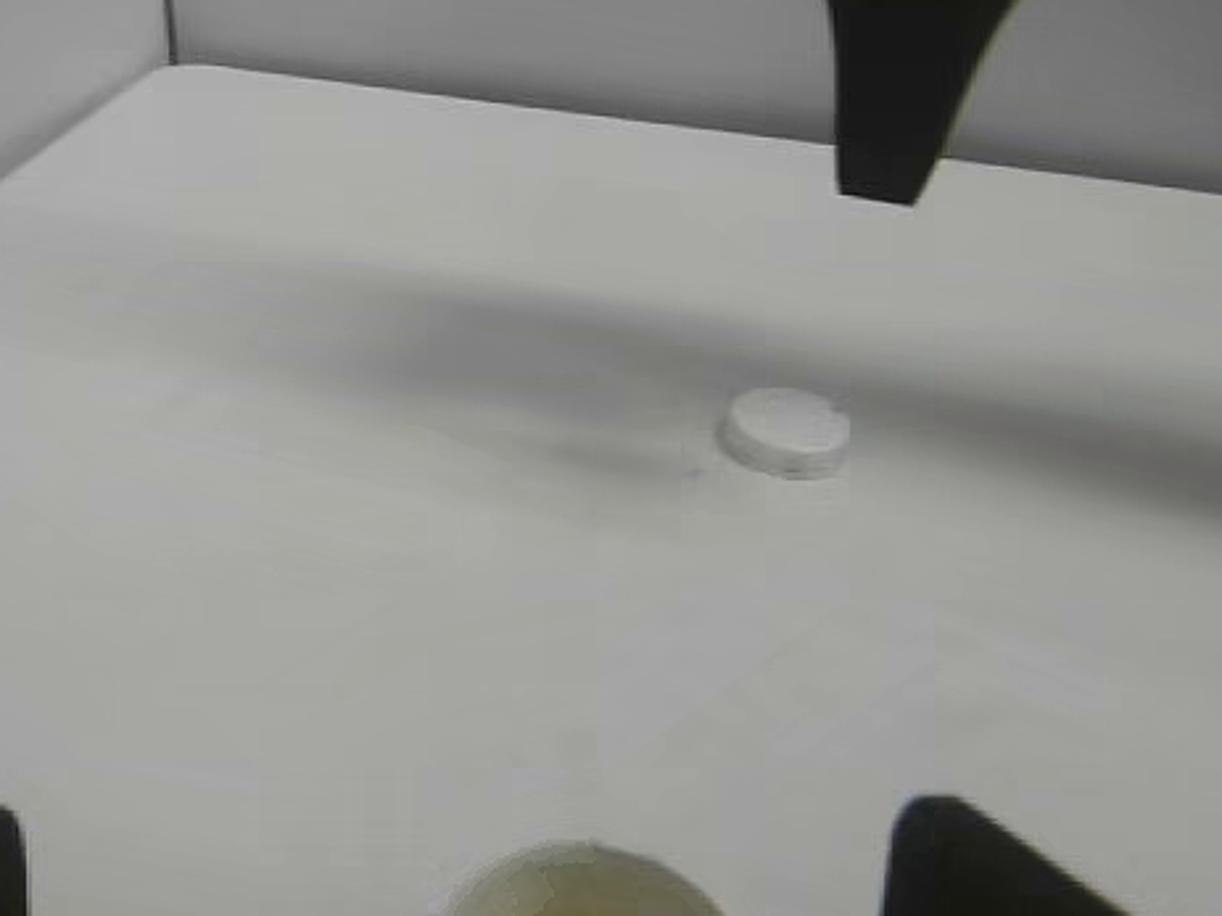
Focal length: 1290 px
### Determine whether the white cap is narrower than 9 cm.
yes

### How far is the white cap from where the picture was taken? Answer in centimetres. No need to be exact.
about 44 cm

